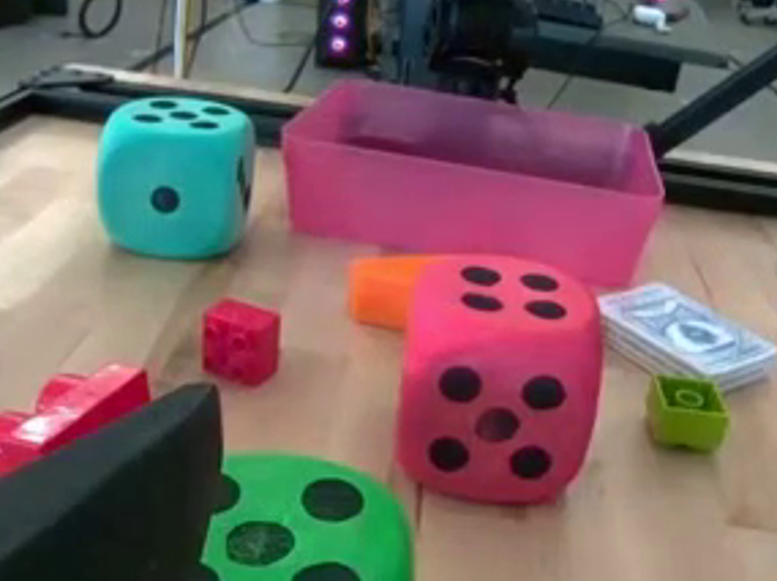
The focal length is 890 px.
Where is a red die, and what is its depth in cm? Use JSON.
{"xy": [505, 350], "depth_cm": 34.0}
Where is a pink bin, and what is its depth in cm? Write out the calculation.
Position in the image: (432, 173)
Endpoints: (284, 146), (658, 211)
Apparent size = √((658 - 284)² + (211 - 146)²) = 380 px
Actual size ≈ 23.6 cm
Distance = focal length · actual size / apparent size = 890 · 23.6 / 380 = 55.3 cm
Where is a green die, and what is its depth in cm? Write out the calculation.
Position in the image: (685, 405)
Endpoints: (646, 406), (729, 420)
Apparent size = √((729 - 646)² + (420 - 406)²) = 84 px
Actual size ≈ 3.9 cm
Distance = focal length · actual size / apparent size = 890 · 3.9 / 84 = 41.3 cm
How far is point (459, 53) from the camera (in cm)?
71.0
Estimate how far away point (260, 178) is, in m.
0.675
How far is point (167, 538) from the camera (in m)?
0.091
